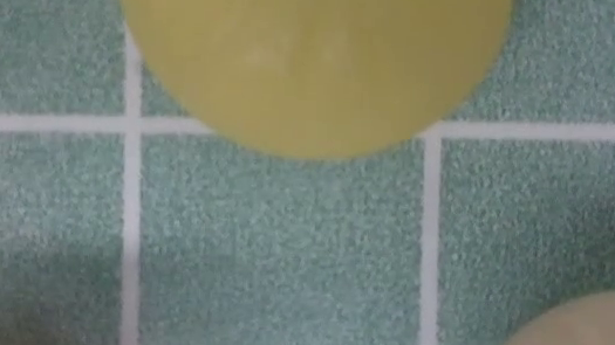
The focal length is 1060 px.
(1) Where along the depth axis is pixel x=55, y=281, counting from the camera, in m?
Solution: Pixel x=55, y=281 appears at a camera distance of 0.173 m.
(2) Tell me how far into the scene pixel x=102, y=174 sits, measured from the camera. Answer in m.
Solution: From the lens, pixel x=102, y=174 is about 0.172 m away.
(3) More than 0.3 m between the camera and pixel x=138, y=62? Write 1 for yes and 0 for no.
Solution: 0
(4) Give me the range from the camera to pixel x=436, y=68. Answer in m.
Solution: Relative to the camera, pixel x=436, y=68 sits at a depth of 0.139 m.
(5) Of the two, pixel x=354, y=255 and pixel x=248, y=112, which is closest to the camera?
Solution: Looking at pixel x=354, y=255 and pixel x=248, y=112, what sits nearer the lens is pixel x=248, y=112.
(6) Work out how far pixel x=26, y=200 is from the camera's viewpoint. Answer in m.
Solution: Pixel x=26, y=200 is at a depth of 0.173 m.
